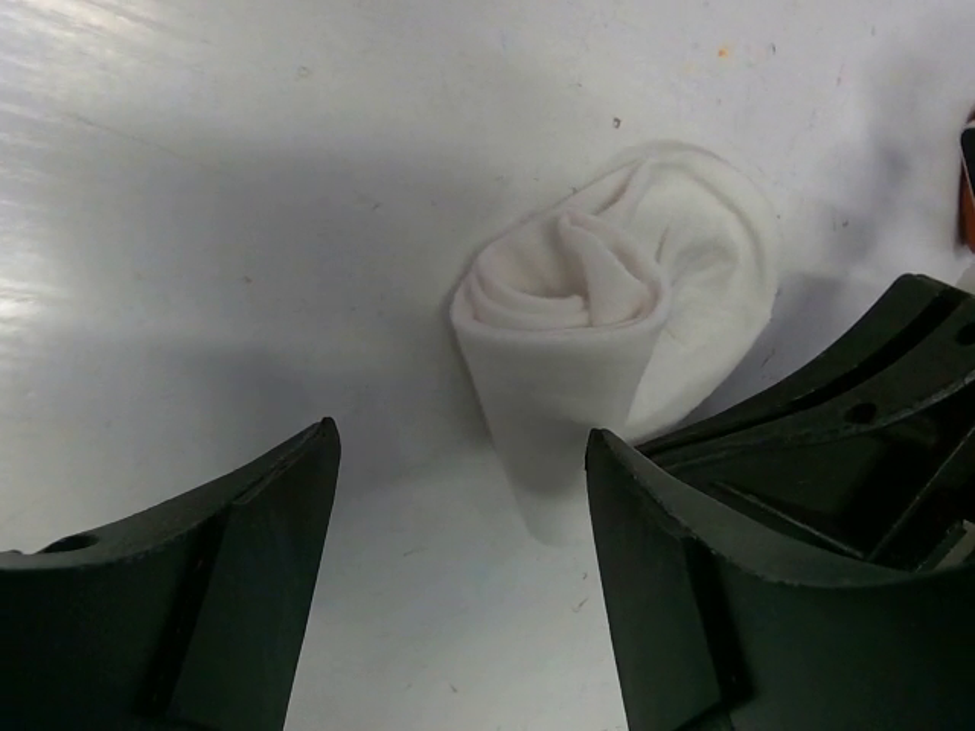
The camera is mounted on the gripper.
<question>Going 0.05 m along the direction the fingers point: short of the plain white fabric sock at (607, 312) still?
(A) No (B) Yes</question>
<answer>(A) No</answer>
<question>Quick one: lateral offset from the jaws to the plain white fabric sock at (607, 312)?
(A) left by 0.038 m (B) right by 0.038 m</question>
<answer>(B) right by 0.038 m</answer>
